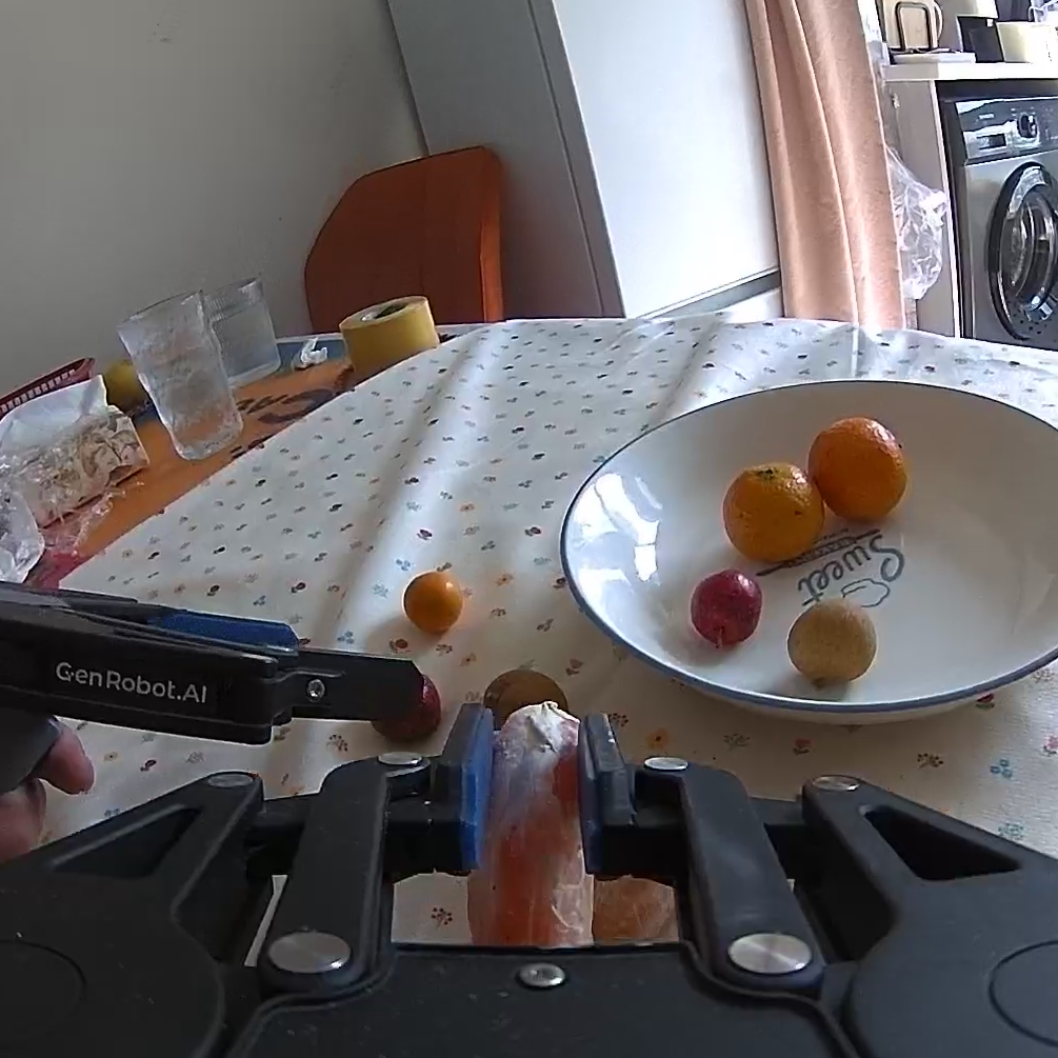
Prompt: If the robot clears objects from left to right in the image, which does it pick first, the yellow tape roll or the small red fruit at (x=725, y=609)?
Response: The yellow tape roll

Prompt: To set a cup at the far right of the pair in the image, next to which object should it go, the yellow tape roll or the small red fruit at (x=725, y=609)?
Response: The small red fruit

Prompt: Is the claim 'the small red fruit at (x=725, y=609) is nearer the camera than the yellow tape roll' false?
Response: No

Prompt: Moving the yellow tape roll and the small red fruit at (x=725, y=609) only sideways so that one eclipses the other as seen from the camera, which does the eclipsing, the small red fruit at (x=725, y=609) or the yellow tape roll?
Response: The small red fruit

